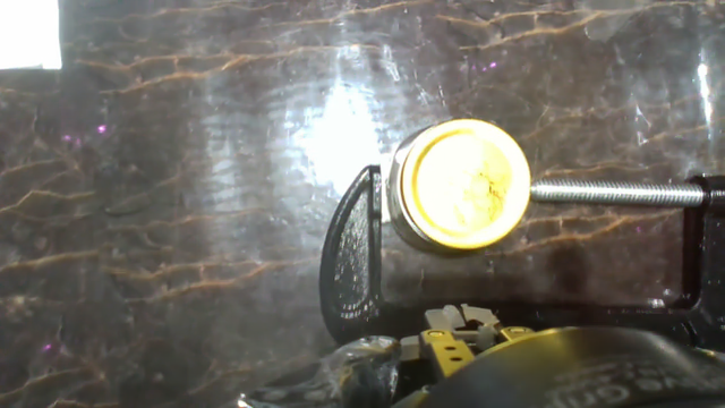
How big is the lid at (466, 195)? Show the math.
Physical span: about 7.0 cm
Opposite edges: (466, 119), (466, 248)
Span in the image = 248 - 119 = 129 px
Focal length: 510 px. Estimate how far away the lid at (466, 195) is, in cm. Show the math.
Distance = focal length * physical span / span in the image = 510 * 7.0 / 129 = 27.7 cm
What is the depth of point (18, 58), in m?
0.364
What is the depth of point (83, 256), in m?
0.365
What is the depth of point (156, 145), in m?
0.366
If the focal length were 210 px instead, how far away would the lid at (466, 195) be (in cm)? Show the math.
Distance = focal length * physical span / span in the image = 210 * 7.0 / 129 = 11.4 cm
